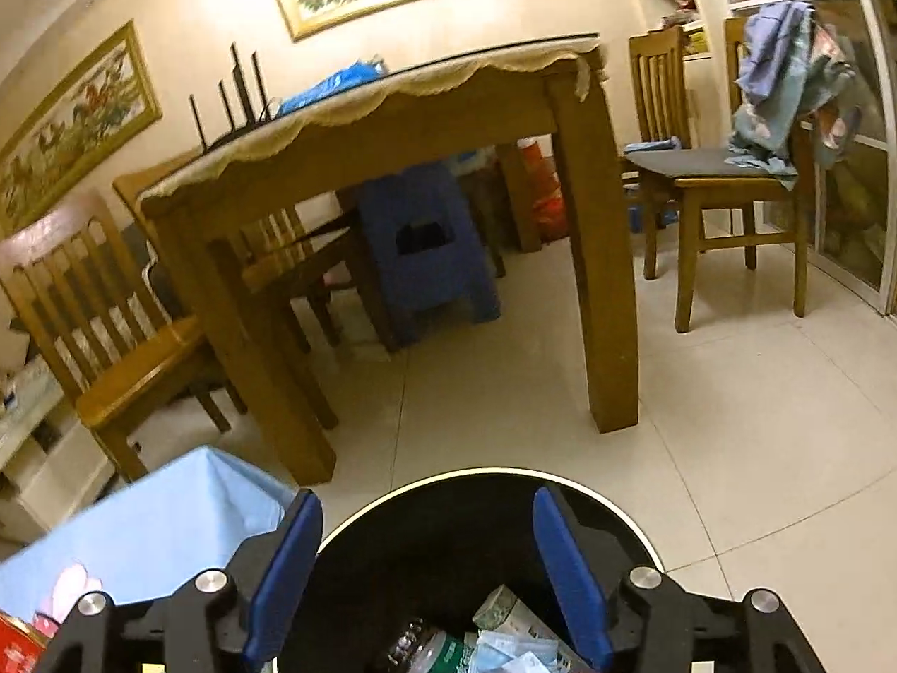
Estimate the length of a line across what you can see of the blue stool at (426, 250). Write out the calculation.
Actual size: about 32.1 cm
Opposite edges: (377, 266), (478, 235)
Size in pixels = sqrt((478 - 377)^2 + (266 - 235)^2) = 106 px
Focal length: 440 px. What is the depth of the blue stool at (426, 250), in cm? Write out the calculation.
Depth = focal length * actual size / size in pixels = 440 * 32.1 / 106 = 133.2 cm
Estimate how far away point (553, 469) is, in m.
0.835
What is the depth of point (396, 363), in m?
1.363
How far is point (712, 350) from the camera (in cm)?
94.3
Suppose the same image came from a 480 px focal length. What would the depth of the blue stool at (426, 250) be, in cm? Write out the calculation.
Depth = focal length * actual size / size in pixels = 480 * 32.1 / 106 = 145.4 cm
